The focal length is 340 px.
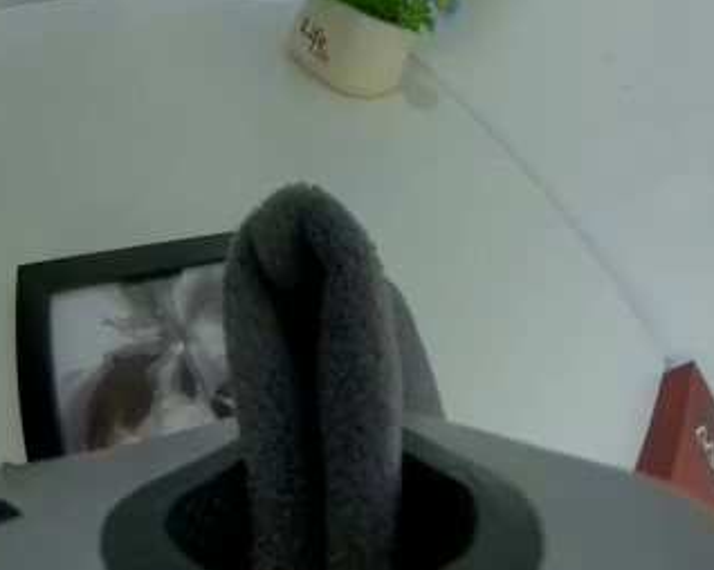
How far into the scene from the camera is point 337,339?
70 millimetres

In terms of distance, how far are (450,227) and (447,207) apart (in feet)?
0.07

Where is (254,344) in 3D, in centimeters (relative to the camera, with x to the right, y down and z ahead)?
(-2.3, 1.4, 7.5)

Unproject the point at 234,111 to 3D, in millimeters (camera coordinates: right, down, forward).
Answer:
(-94, -133, 229)

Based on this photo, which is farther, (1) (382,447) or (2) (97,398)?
(2) (97,398)

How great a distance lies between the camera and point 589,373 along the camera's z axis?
237 mm

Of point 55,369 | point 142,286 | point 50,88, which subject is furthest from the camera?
point 50,88

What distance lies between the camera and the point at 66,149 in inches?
6.20

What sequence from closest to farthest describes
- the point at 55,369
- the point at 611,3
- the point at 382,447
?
the point at 382,447 → the point at 55,369 → the point at 611,3

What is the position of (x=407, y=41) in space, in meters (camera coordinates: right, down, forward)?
(0.052, -0.229, 0.272)

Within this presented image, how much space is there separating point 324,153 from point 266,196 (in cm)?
6.8

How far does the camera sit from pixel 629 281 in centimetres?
31.5

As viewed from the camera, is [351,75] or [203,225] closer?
[203,225]

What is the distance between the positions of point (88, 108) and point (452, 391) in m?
0.30

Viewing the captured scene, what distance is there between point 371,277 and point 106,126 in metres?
0.22

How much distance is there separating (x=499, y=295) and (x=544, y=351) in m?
0.05

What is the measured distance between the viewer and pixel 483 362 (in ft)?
0.67

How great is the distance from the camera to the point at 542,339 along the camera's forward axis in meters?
0.23

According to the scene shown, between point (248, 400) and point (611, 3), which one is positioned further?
point (611, 3)

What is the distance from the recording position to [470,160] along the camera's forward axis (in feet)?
1.05

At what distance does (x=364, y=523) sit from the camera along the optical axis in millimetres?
62

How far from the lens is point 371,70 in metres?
0.28

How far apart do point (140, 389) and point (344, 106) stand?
27.7 cm
